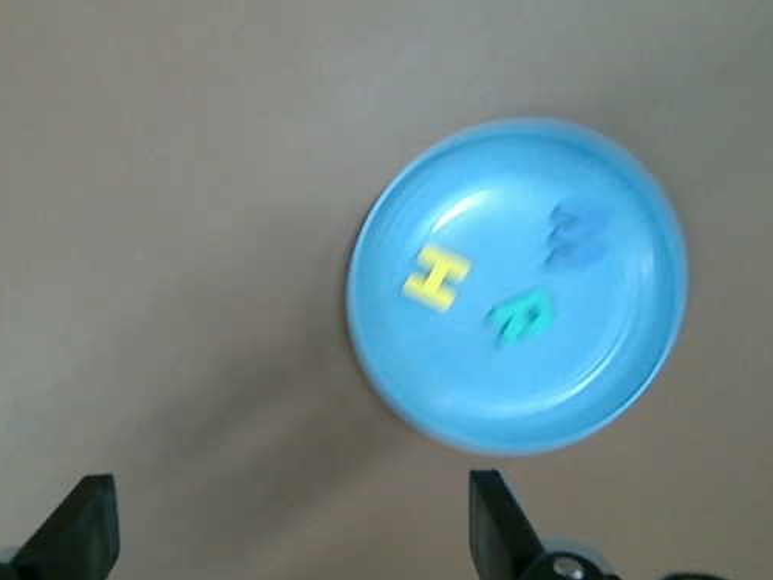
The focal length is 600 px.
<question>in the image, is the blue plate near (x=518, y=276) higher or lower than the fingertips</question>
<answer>higher</answer>
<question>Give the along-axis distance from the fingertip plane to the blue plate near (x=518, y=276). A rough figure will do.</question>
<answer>about 21 centimeters</answer>
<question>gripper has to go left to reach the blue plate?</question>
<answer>no</answer>
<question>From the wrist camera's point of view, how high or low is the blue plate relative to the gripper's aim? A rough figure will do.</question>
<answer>up 3 centimeters</answer>
